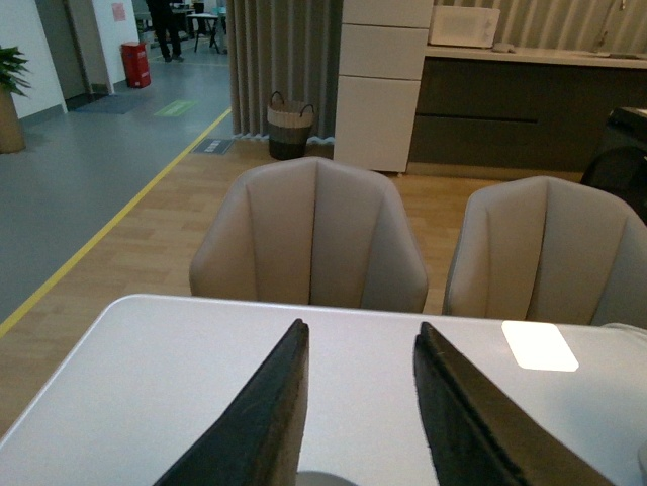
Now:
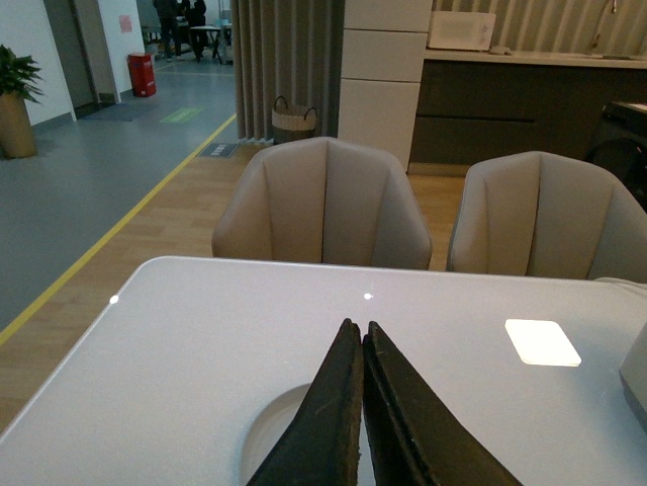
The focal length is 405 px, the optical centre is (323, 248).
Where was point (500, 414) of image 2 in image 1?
out of view
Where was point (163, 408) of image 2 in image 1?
out of view
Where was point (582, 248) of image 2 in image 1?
[590, 282]
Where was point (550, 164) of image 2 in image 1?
[558, 192]
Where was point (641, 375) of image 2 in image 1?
out of view
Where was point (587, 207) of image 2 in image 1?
[597, 238]
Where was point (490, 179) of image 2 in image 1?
[493, 207]
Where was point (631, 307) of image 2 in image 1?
[646, 362]
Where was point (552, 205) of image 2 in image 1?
[559, 235]
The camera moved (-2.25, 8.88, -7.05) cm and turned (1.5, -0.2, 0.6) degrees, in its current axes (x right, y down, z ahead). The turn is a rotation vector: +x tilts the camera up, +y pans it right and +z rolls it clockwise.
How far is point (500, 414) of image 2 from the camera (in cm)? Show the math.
Match in image 1: out of view, so can't triangulate
Depth by eye ≈ 50.0 cm
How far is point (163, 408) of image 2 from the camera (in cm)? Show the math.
Match in image 1: out of view, so can't triangulate
Depth by eye ≈ 49.5 cm
